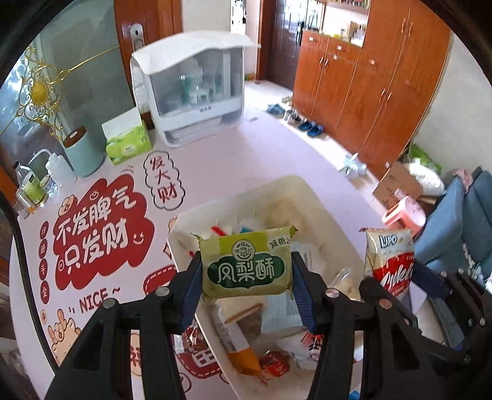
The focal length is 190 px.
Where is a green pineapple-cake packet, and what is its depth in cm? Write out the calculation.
Position in the image: (246, 264)
Edge pixels: (246, 232), (253, 295)
Size in the image = √((253 - 246)² + (295 - 232)²) = 63 px
True size ≈ 3.6 cm
Distance = focal length × true size / size in the image = 190 × 3.6 / 63 = 10.9 cm
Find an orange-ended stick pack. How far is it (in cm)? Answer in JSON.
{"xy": [238, 347], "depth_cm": 20.7}
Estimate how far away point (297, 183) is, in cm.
32.6
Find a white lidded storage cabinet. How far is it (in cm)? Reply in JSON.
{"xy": [191, 92], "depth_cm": 38.7}
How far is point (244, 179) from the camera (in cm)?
42.7
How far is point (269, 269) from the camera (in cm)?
10.2
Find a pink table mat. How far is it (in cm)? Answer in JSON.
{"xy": [101, 233], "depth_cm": 33.6}
